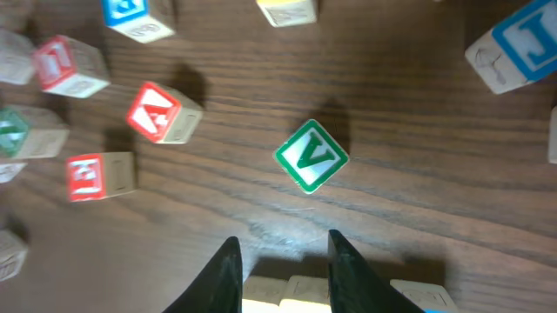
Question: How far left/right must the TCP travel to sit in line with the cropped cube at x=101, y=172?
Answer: Maybe 11.4 centimetres left.

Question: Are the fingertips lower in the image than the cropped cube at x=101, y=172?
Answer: Yes.

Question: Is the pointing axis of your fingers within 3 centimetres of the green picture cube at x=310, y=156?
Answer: yes

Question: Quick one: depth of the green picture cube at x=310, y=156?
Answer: I'd estimate 14.9 centimetres.

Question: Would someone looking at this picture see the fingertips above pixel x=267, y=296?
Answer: Yes.

